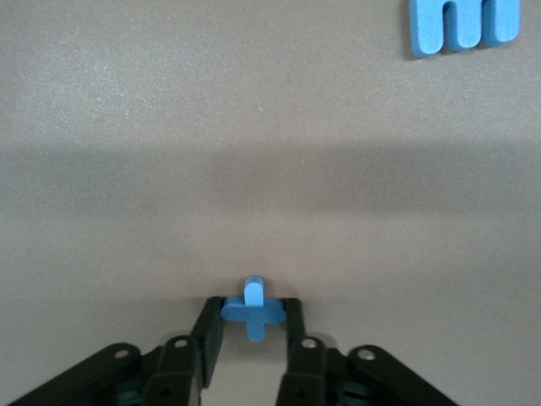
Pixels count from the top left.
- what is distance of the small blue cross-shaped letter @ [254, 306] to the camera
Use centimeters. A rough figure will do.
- 15 centimeters
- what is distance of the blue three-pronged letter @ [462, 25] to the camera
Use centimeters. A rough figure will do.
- 12 centimeters
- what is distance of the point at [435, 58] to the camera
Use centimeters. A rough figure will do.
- 13 centimeters
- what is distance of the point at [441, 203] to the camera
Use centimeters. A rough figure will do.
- 14 centimeters
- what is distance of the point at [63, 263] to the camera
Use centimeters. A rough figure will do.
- 15 centimeters
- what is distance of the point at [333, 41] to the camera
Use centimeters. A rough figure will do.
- 13 centimeters
